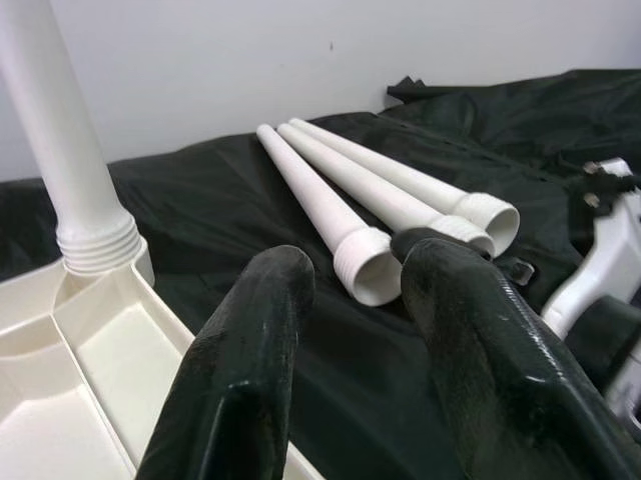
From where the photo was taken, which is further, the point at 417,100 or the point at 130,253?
the point at 417,100

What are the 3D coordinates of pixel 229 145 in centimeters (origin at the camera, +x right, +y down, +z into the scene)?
(-12.8, -12.0, 52.2)

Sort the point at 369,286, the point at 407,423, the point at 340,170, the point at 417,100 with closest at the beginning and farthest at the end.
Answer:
the point at 407,423 < the point at 369,286 < the point at 340,170 < the point at 417,100

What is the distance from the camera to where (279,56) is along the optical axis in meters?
0.56

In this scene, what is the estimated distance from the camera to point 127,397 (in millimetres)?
199

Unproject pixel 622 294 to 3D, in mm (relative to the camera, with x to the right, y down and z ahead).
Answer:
(143, 28, 199)

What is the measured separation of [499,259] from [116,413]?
0.942ft

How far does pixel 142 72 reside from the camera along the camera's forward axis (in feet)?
1.51

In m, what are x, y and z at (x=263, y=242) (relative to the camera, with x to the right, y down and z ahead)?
(-0.054, 0.003, 0.337)

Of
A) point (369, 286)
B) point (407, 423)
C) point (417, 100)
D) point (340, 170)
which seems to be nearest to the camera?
point (407, 423)

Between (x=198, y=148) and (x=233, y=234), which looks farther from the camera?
(x=198, y=148)

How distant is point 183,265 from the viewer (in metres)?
0.30

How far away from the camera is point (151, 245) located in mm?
319

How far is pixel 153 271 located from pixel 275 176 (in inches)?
7.94

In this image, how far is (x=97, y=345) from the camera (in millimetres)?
223

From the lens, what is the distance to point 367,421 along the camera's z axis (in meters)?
0.20

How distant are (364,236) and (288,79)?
1.252 feet

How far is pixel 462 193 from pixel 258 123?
330 millimetres

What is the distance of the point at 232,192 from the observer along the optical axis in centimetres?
40.8

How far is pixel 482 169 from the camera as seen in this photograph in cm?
50.1

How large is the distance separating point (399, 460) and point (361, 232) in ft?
0.49

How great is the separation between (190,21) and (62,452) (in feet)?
1.50

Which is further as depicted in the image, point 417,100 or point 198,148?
point 417,100
